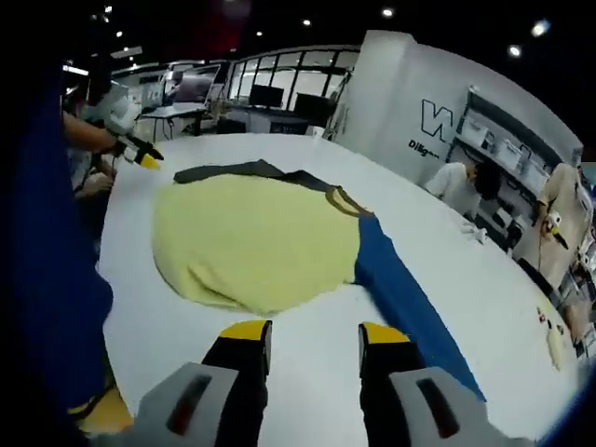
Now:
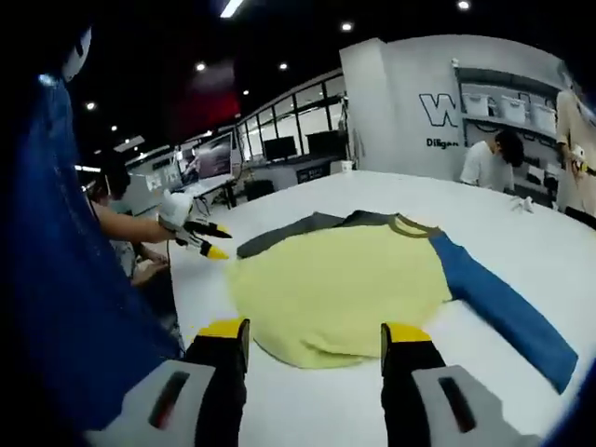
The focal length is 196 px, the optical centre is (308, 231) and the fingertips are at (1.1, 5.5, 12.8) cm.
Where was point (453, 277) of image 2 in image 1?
[366, 262]
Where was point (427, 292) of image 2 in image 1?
[332, 269]
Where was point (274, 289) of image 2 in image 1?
[188, 216]
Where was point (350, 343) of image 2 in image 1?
[233, 287]
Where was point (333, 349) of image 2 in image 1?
[216, 288]
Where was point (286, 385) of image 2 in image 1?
[159, 304]
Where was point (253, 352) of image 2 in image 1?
[149, 269]
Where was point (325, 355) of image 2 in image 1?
[206, 290]
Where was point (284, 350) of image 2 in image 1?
[173, 273]
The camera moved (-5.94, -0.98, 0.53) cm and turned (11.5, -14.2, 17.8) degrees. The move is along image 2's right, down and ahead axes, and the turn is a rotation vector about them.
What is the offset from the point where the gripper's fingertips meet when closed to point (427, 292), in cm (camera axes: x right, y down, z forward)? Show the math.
Match in image 1: (332, 269)
Lens distortion: too large to triangulate
Depth by eye ≈ 24.7 cm
Right of the camera ≈ 18.1 cm
Down from the camera ≈ 9.3 cm
From the fingertips = (right, down, depth) − fingertips = (18.1, 9.3, 24.7) − (1.1, 5.5, 12.8) = (17.0, 3.8, 11.9) cm
Between the fingers? no
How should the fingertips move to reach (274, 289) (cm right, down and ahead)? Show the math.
Match in image 1: (188, 216)
Lens distortion: too large to triangulate
Depth by eye ≈ 32.6 cm
Right of the camera ≈ -6.0 cm
Down from the camera ≈ 10.0 cm
From the fingertips = (right, down, depth) − fingertips = (-6.0, 10.0, 32.6) − (1.1, 5.5, 12.8) = (-7.1, 4.5, 19.8) cm
Between the fingers? no
